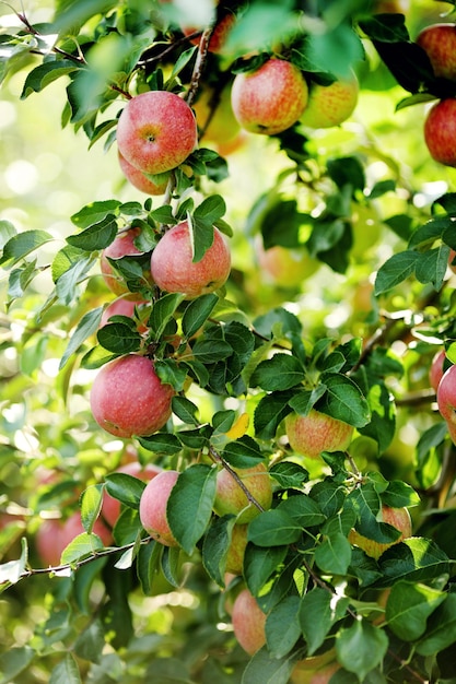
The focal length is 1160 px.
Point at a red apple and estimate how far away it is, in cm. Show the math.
Position in the image: (130, 397)
Edges: (108, 362), (152, 433)
Span in the image = sqrt((152 - 108)**2 + (433 - 362)**2) = 84 px
Actual span ~ 7.8 cm
Distance = focal length * actual span / span in the image = 1160 * 7.8 / 84 = 107.7 cm
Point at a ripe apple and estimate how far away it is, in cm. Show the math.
Position in the image: (156, 131)
Edges: (142, 172), (171, 93)
Span in the image = sqrt((171 - 142)**2 + (172 - 93)**2) = 84 px
Actual span ~ 7.8 cm
Distance = focal length * actual span / span in the image = 1160 * 7.8 / 84 = 107.7 cm
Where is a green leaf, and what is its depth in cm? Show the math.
Position in the image: (191, 504)
Edges: (184, 550), (200, 463)
Span in the image = sqrt((200 - 184)**2 + (550 - 463)**2) = 88 px
Actual span ~ 7.5 cm
Distance = focal length * actual span / span in the image = 1160 * 7.5 / 88 = 98.9 cm
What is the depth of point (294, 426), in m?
1.126
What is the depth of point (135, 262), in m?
1.083
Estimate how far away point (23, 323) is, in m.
1.402
